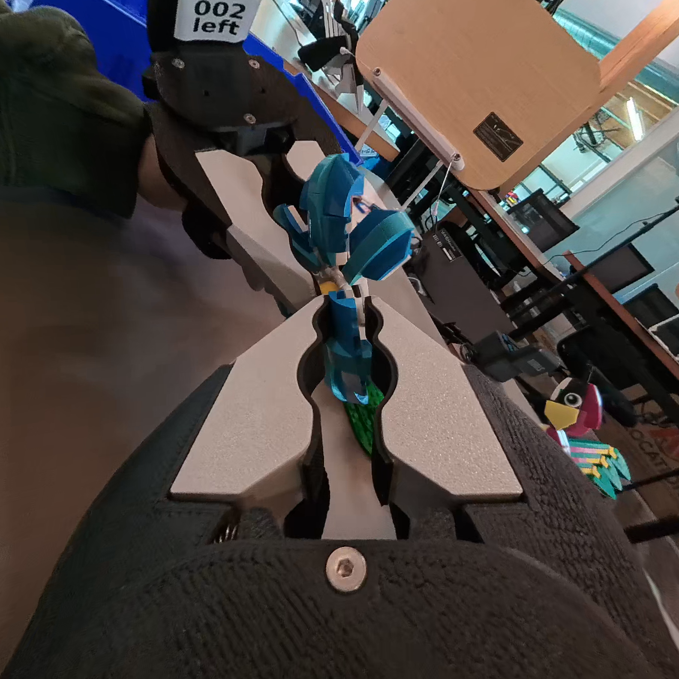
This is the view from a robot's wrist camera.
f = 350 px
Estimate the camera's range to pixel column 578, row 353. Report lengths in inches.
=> Maybe 81.8 in.
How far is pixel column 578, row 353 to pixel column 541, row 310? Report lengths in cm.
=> ~41.4 cm
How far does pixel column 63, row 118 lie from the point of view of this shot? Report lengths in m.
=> Close to 0.197 m.
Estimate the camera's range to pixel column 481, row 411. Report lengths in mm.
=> Pixel column 481, row 411 sits about 81 mm away.
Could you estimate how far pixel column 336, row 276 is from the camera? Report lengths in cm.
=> 16.1 cm.
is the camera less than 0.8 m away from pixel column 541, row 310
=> No.
